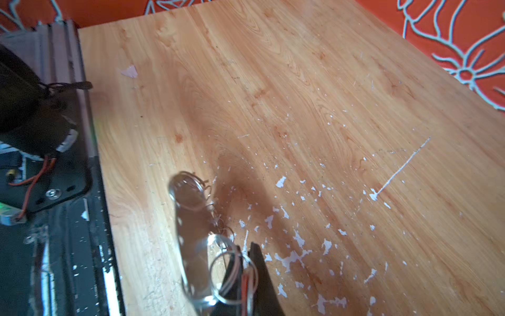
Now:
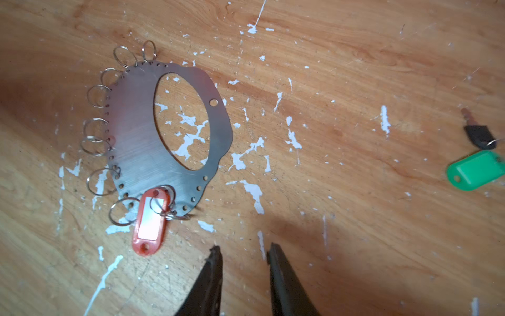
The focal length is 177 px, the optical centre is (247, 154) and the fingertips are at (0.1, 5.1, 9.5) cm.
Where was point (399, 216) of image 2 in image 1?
out of view
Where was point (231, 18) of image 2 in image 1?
[361, 173]
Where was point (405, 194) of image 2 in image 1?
out of view
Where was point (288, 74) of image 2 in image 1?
[387, 257]
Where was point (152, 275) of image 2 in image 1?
out of view
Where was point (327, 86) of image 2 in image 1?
[415, 294]
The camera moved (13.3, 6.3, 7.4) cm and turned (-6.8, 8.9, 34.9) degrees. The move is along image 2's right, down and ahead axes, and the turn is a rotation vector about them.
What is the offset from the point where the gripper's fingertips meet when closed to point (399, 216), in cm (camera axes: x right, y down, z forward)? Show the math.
In image 1: out of view, so can't triangulate
Depth by eye ≈ 14.2 cm
Right of the camera ≈ 12.3 cm
Down from the camera ≈ 4.7 cm
Offset = (right, down, depth) - fingertips = (12.3, 4.7, 14.2) - (0.1, 5.1, 9.5) = (12.2, -0.4, 4.7) cm
Between the fingers? no
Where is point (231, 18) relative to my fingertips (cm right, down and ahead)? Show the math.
In image 1: (361, 173)
Lens distortion: small
Corrected for the turn = (361, 173) rotated by (6.8, -8.9, -34.9) degrees = (313, 96)
Shift in x = 313 - 231 = 82 px
Pixels from centre = 313 - 247 = 66 px
Depth = (focal length · move right - pixels from centre · move ahead) / shift = (177 · 13.3 - 66 · 7.4) / 82 = (2354.1 - 488.4) / 82 = 1865.7 / 82 = 22.8 cm
Right of the camera ≈ -2.0 cm
Down from the camera ≈ -16.4 cm
Offset = (right, down, depth) - fingertips = (-2.0, -16.4, 22.8) - (0.1, 5.1, 9.5) = (-2.1, -21.5, 13.3) cm
Between the fingers? no
